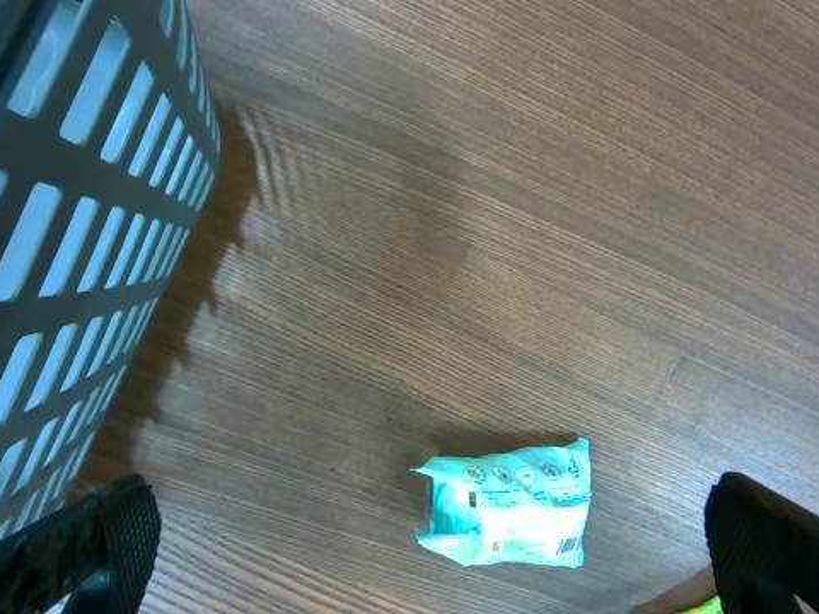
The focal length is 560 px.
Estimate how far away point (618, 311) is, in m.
0.364
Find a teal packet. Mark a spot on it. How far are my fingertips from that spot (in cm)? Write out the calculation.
Where the fingertips would meet: at (430, 504), depth ≈ 9.5 cm
Teal packet: at (507, 512), depth ≈ 31.1 cm
Forward = object depth − fingertip depth = 31.1 − 9.5 = 21.6 cm
Right of the fingertips ≈ 4.1 cm
Down from the fingertips ≈ 8.1 cm
Distance = √(forward² + right² + down²) = √(21.6² + 4.1² + 8.1²) = 23.4 cm
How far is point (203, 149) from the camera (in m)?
0.260
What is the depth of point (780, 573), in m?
0.075
